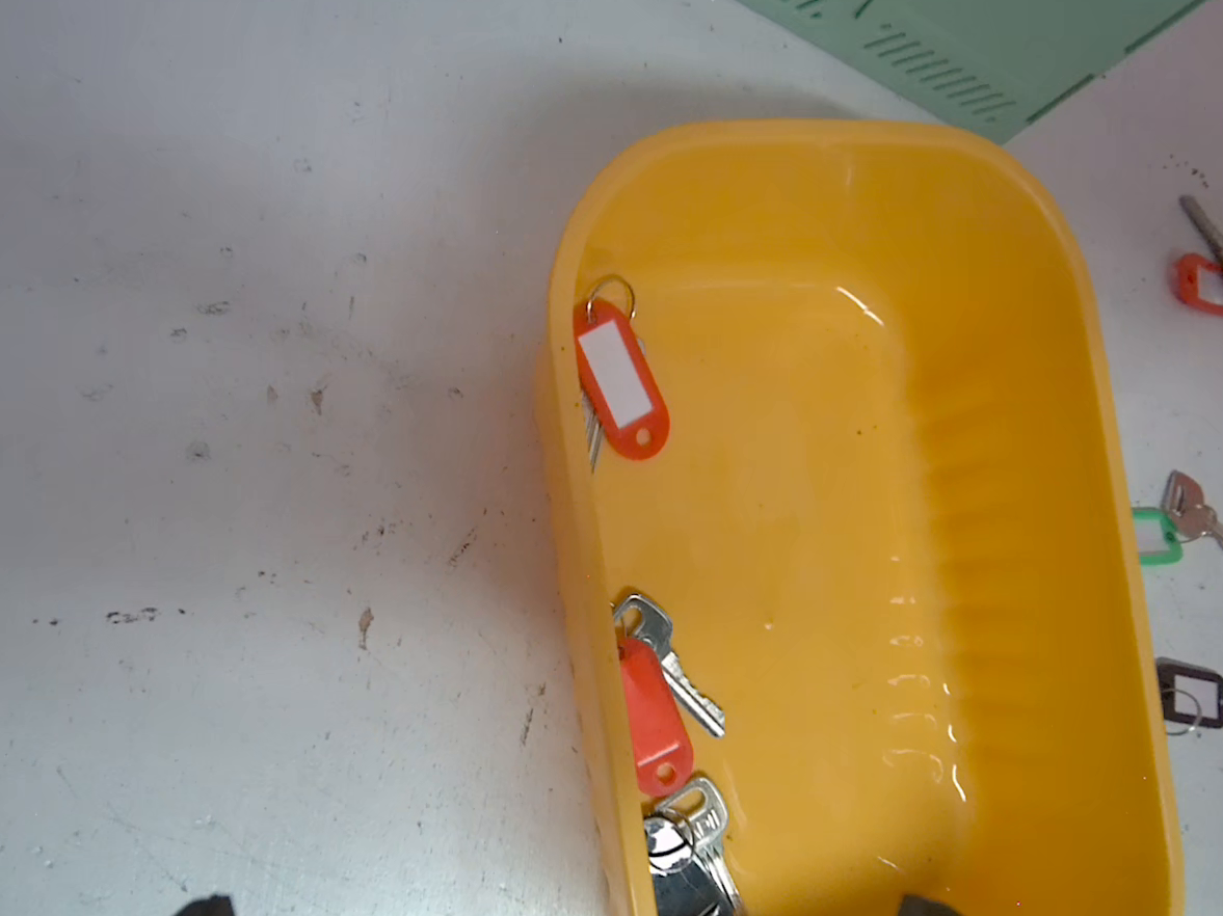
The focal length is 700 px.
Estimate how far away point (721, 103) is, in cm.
24.3
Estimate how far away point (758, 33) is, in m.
0.247
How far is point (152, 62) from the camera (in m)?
0.194
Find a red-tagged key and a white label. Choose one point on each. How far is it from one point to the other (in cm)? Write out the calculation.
Red-tagged key: at (664, 755), depth ~ 21.3 cm
White label: at (602, 344), depth ~ 21.8 cm
Gap across the image ~ 12.0 cm
Depth gap = 21.8 - 21.3 = 0.5 cm
Total distance = sqrt(gap across the image**2 + depth gap**2) = sqrt(12.0**2 + 0.5**2) = 12.0 cm
